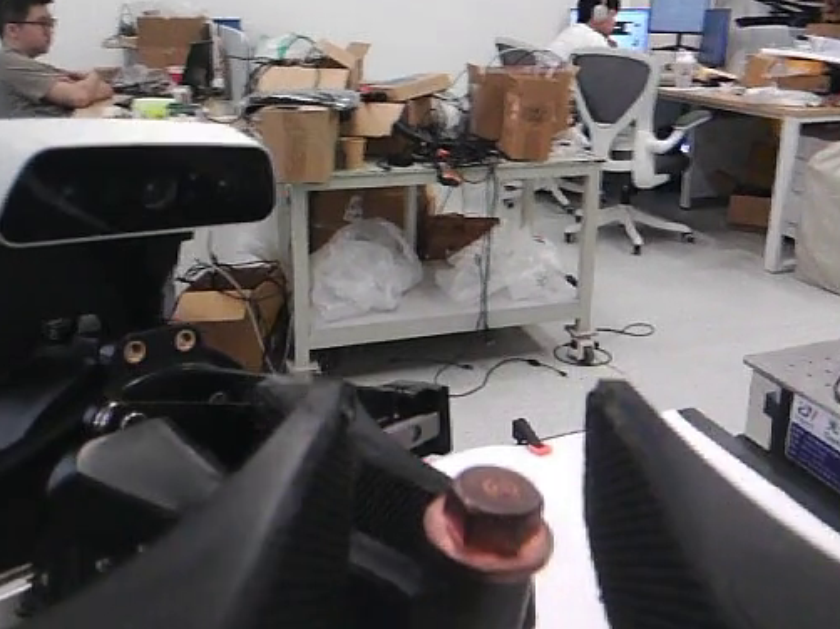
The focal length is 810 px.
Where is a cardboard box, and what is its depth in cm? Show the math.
Location: (164, 39)
Edge pixels: (172, 17), (172, 64)
Size in the image = 64 - 17 = 47 px
Physical size ≈ 20.0 cm
Distance from the camera = focal length * physical size / size in the image = 810 * 20.0 / 47 = 344.7 cm
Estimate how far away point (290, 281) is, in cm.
255.7
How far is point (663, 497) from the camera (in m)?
0.085
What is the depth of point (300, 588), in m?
0.084
